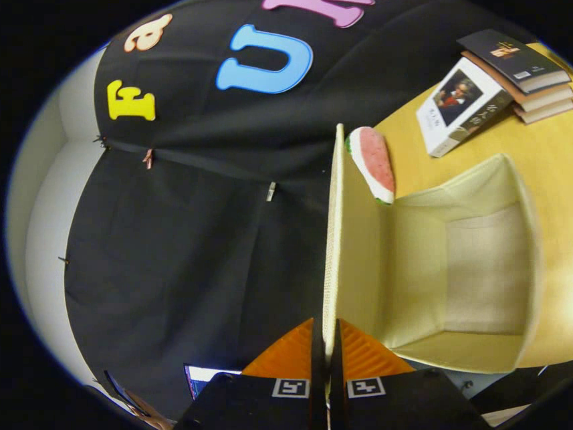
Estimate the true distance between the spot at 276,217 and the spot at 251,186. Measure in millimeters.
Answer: 234 millimeters.
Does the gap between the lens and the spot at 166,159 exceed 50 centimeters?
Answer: Yes.
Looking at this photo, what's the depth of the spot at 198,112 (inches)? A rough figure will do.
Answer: 31 inches.
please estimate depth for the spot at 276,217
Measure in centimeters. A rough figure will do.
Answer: 116 centimeters.
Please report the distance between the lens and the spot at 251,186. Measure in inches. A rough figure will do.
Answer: 46 inches.
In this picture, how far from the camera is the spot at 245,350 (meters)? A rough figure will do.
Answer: 0.86 meters.
